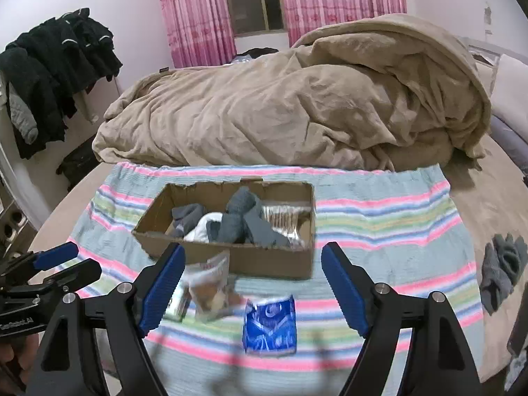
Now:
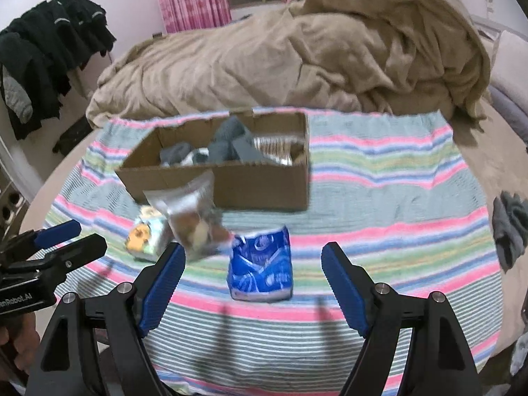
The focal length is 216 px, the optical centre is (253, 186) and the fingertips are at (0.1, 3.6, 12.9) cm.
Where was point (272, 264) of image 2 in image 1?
[280, 329]
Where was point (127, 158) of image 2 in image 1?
[140, 218]
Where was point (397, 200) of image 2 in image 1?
[393, 264]
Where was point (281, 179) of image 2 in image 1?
[289, 259]
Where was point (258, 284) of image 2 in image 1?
[269, 344]
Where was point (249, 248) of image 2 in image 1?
[260, 314]
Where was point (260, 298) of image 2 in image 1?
[270, 354]
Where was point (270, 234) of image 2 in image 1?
[279, 303]
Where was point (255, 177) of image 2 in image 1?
[266, 256]
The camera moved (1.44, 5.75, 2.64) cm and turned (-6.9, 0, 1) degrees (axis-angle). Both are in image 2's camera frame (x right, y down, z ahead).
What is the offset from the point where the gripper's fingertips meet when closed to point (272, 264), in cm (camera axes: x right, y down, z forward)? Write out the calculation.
Same point in image 1: (280, 329)
Lens distortion: too large to triangulate
Estimated depth ≈ 18.1 cm
Right of the camera ≈ 1.7 cm
Down from the camera ≈ 6.9 cm
Offset = (right, down, depth) − fingertips = (1.7, 6.9, 18.1) − (0.1, 3.6, 12.9) = (1.6, 3.3, 5.2) cm
Would closing now pinch that exact spot? no
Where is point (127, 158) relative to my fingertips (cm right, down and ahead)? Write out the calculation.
Same point in image 1: (140, 218)
Lens distortion: too large to triangulate
Estimated depth ≈ 27.6 cm
Right of the camera ≈ -18.5 cm
Down from the camera ≈ -4.2 cm
Offset = (right, down, depth) − fingertips = (-18.5, -4.2, 27.6) − (0.1, 3.6, 12.9) = (-18.6, -7.8, 14.7) cm
Would closing now pinch that exact spot? no
